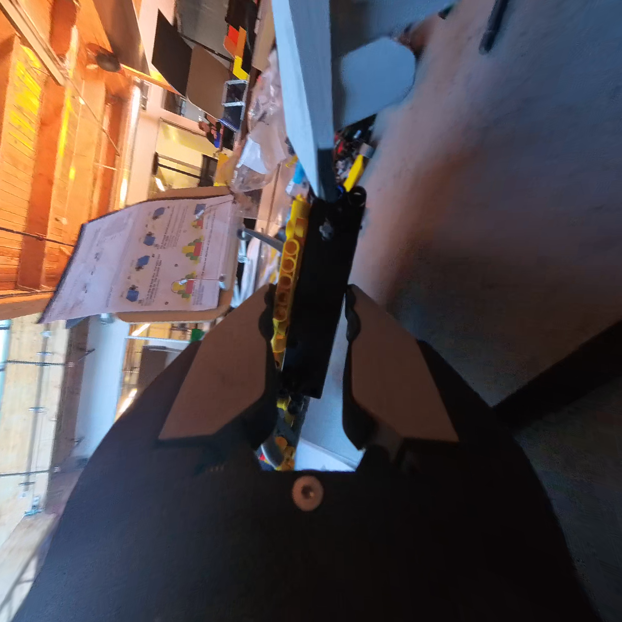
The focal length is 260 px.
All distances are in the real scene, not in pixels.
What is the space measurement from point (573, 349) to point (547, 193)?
0.057 metres

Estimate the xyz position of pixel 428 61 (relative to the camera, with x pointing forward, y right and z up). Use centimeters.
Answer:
(16.7, 7.5, 15.9)

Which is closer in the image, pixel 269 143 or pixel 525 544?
pixel 525 544

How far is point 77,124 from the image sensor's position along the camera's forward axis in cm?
465.9

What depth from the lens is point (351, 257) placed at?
0.123 m

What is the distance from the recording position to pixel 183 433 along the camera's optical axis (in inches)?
2.51

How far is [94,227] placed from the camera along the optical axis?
660 mm

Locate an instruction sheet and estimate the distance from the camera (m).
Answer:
[144, 259], 0.547 m

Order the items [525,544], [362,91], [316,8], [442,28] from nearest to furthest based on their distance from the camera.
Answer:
[525,544] < [316,8] < [362,91] < [442,28]

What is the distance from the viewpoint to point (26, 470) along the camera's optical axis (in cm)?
492.5

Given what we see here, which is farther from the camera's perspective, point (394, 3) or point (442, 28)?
point (442, 28)

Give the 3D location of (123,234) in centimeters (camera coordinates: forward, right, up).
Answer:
(59.1, -42.3, 17.3)

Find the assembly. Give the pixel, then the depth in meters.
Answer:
(323, 286), 0.125 meters

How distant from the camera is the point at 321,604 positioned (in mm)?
38

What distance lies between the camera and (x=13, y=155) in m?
3.651

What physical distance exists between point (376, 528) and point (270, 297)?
92 millimetres

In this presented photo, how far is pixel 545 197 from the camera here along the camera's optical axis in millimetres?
95

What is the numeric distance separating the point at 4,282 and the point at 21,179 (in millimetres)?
1542

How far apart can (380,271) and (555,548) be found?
0.148 meters
